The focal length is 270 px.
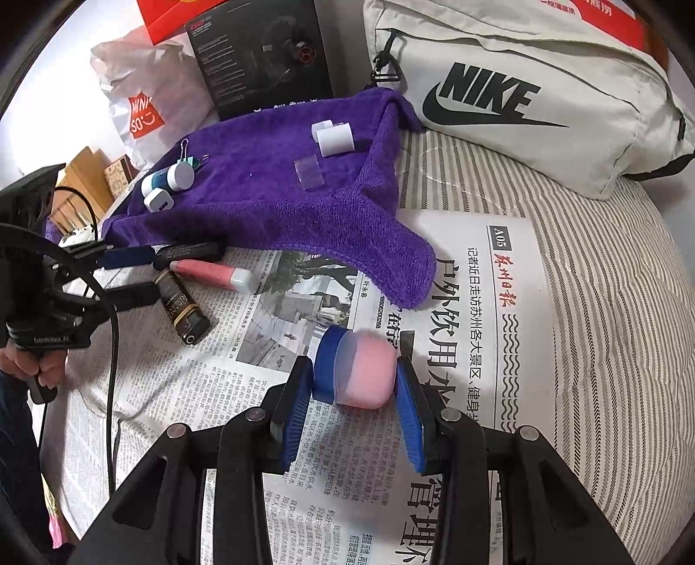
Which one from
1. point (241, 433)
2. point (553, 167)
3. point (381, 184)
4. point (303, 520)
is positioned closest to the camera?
point (241, 433)

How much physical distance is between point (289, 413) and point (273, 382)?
0.059m

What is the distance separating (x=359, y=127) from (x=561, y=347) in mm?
274

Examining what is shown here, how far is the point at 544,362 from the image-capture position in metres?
0.110

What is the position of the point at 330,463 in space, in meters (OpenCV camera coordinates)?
(-0.010, 0.076, 0.104)

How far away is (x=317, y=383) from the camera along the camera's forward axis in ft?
0.348

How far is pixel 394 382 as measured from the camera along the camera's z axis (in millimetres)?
111

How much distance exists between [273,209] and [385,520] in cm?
17.4

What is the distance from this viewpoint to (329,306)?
15.1cm

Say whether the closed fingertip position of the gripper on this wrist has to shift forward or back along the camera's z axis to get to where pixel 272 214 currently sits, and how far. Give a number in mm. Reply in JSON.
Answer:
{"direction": "forward", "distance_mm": 24}

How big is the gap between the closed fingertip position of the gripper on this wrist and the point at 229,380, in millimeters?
72

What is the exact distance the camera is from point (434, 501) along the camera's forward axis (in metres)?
0.087

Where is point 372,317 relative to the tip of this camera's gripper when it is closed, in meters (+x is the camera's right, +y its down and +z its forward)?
(0.009, -0.025, 0.014)

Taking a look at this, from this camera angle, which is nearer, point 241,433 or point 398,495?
point 241,433

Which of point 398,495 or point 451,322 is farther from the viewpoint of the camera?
point 451,322

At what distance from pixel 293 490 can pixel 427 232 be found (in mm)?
165

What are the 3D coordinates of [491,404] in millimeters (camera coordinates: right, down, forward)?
(65, 51, 106)

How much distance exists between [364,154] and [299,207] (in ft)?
0.393

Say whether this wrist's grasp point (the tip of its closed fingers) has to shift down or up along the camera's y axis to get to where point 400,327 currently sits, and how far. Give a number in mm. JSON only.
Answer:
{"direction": "up", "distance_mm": 20}

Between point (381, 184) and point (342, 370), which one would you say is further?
point (381, 184)

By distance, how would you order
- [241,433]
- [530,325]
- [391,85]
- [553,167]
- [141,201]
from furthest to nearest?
[141,201] > [391,85] > [553,167] > [530,325] > [241,433]

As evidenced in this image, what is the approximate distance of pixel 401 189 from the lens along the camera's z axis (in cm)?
19.9

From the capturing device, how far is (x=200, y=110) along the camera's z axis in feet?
1.055

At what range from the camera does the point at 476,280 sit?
0.461 ft

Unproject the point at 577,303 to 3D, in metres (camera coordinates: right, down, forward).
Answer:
(0.143, 0.005, 0.125)

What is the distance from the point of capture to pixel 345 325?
0.144 metres

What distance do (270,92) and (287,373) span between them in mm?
400
